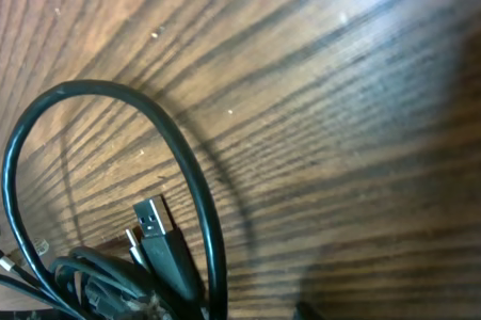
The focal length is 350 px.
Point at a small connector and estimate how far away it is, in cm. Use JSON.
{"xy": [163, 244], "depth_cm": 12.0}
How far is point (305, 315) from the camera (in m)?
0.082
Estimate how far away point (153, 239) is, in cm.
12.3
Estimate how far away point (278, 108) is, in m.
0.083
